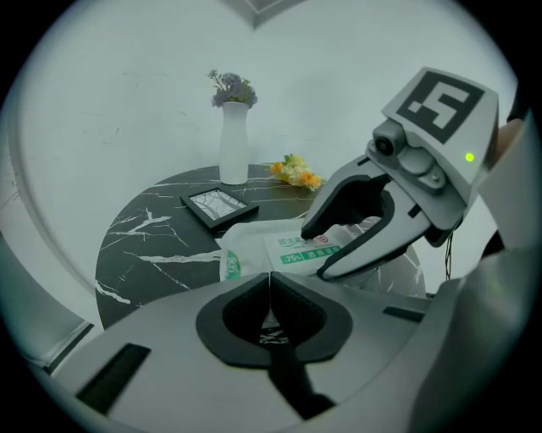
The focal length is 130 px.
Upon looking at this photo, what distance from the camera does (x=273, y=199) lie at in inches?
13.33

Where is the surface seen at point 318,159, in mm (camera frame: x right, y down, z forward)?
(250, -284, 610)

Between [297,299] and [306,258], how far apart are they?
0.207 ft

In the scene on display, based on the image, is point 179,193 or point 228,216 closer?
point 228,216

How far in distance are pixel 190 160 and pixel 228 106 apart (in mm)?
305

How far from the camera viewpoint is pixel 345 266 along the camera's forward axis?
0.088 meters

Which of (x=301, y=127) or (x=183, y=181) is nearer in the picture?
(x=183, y=181)

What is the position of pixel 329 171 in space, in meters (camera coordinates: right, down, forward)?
(0.313, -0.223, 0.611)

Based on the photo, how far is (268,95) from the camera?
54.5 cm

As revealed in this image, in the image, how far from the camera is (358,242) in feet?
0.288

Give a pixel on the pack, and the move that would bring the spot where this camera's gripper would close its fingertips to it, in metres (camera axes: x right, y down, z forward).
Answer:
(254, 240), offset (-0.025, -0.023, 0.030)

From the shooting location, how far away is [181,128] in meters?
0.374

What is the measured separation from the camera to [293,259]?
128 mm

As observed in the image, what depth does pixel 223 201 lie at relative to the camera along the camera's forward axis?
0.906 feet

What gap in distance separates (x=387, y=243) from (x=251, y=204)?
9.45 inches

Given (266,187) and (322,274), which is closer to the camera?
(322,274)

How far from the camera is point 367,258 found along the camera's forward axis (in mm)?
78

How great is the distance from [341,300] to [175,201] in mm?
349
